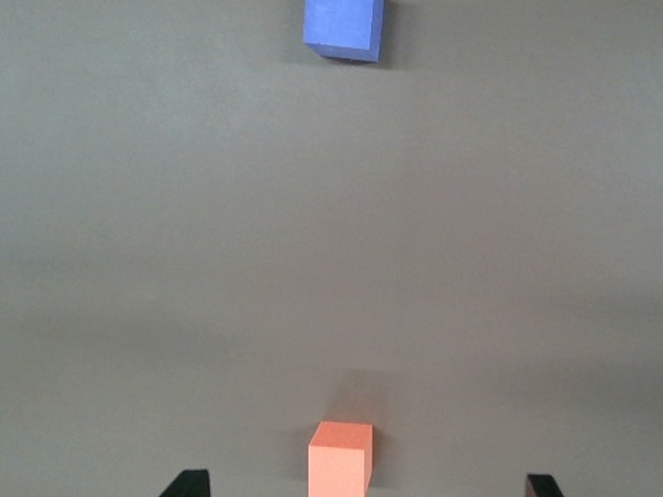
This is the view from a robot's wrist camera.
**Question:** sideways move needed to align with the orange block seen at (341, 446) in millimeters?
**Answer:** Left 56 millimeters.

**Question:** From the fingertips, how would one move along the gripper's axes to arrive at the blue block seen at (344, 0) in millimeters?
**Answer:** Left 42 millimeters, up 273 millimeters, forward 335 millimeters.

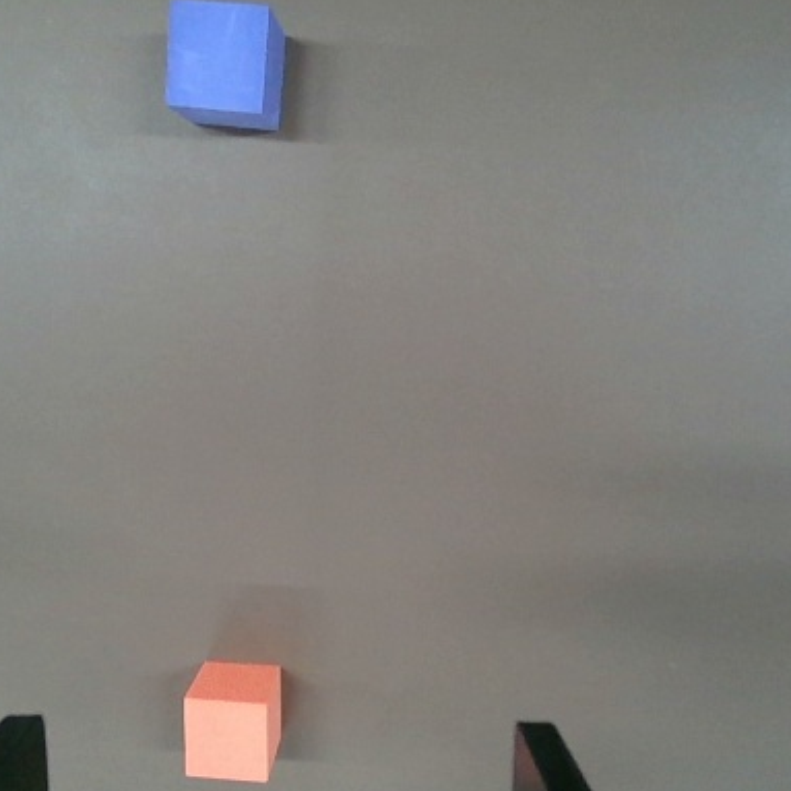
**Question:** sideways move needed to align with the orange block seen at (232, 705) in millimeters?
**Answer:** Left 62 millimeters.

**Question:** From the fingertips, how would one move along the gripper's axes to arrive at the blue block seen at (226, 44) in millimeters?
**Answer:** Left 53 millimeters, up 260 millimeters, forward 341 millimeters.

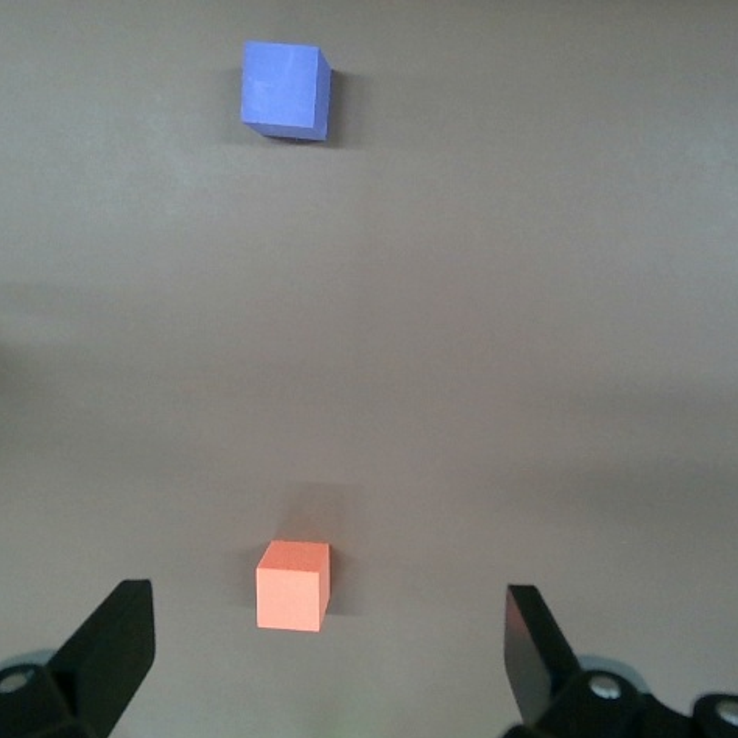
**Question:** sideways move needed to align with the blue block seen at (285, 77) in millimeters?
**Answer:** Left 56 millimeters.

